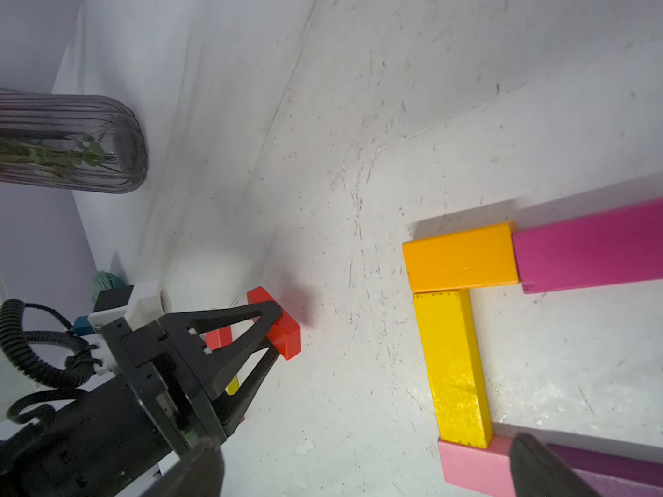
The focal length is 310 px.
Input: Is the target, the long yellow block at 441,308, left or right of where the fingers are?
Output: For the long yellow block at 441,308, it's right.
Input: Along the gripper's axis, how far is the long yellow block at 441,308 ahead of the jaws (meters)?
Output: About 0.092 m.
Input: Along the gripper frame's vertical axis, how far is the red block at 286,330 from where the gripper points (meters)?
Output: Move 0.062 m down.
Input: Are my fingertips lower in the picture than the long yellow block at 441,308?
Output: Yes.
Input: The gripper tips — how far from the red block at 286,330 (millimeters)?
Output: Estimated at 169 mm.
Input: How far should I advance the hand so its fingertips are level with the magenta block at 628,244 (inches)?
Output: 2.3 in.
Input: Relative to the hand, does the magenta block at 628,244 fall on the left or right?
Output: Hmm, right.
